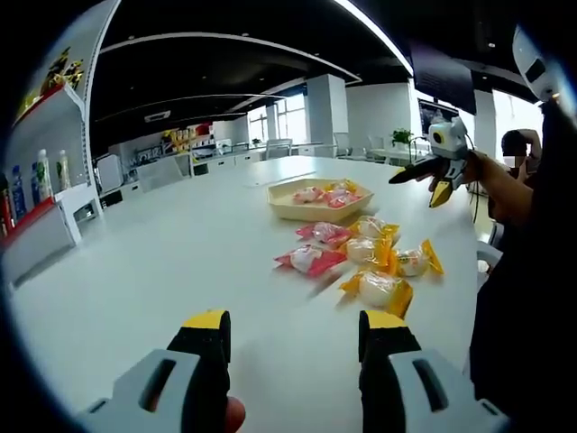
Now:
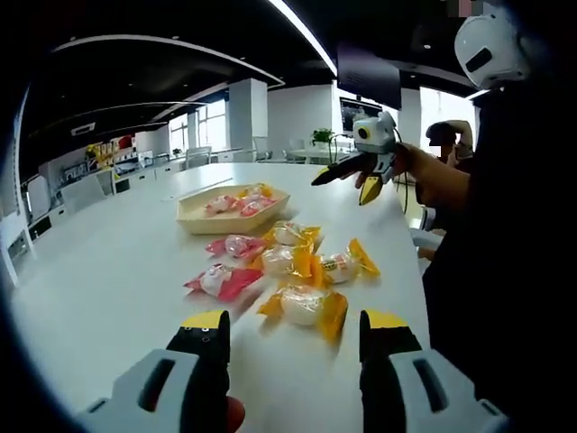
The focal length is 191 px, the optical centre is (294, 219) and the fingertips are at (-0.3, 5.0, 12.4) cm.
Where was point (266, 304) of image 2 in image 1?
[348, 282]
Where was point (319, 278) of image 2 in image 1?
[394, 269]
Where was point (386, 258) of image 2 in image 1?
[451, 261]
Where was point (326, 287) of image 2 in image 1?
[399, 276]
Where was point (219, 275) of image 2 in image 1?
[310, 253]
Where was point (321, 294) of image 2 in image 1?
[394, 280]
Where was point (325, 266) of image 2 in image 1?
[399, 259]
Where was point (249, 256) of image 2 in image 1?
[336, 242]
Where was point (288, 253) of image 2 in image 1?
[370, 243]
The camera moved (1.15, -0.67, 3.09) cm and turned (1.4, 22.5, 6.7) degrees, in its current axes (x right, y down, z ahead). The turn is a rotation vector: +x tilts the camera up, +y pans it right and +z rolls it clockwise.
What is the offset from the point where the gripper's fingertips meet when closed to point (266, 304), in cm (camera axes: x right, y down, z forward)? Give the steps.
Same point in image 1: (348, 282)
Lens distortion: too large to triangulate
Depth ≈ 13.2 cm
Right of the camera ≈ -2.1 cm
Down from the camera ≈ 6.4 cm
From the fingertips = (right, down, depth) - fingertips = (-2.1, 6.4, 13.2) - (-0.3, 5.0, 12.4) = (-1.8, 1.4, 0.8) cm
Between the fingers? maybe
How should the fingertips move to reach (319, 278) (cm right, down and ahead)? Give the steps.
Same point in image 1: (394, 269)
Lens distortion: too large to triangulate
Depth ≈ 16.2 cm
Right of the camera ≈ 2.3 cm
Down from the camera ≈ 5.2 cm
From the fingertips = (right, down, depth) - fingertips = (2.3, 5.2, 16.2) - (-0.3, 5.0, 12.4) = (2.6, 0.2, 3.8) cm
Between the fingers? no
